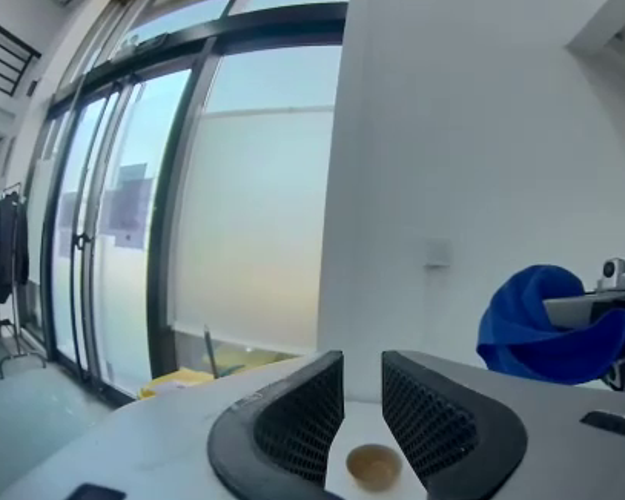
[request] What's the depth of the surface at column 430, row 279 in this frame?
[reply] roughly 66.0 centimetres
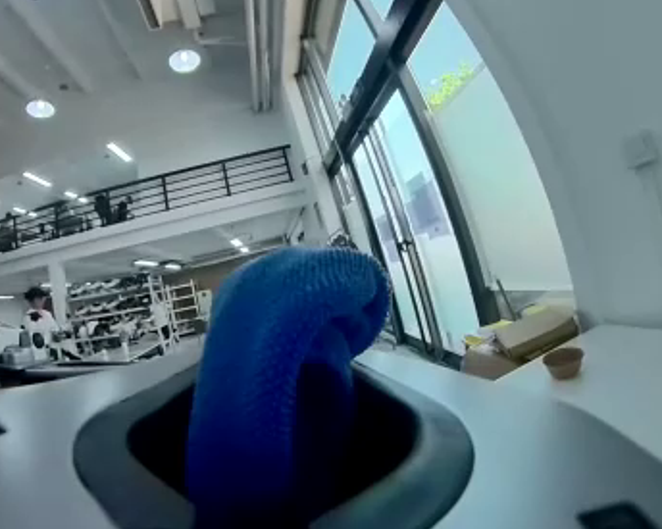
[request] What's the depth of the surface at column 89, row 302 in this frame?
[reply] roughly 455.4 centimetres
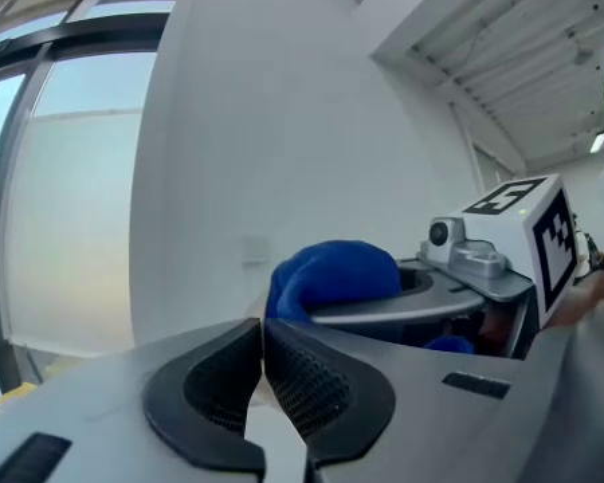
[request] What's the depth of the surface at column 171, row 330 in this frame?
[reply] roughly 47.7 centimetres
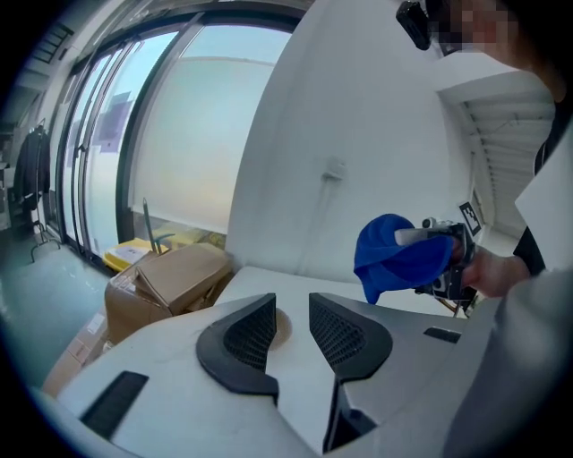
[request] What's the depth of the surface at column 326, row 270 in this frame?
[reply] roughly 65.0 centimetres
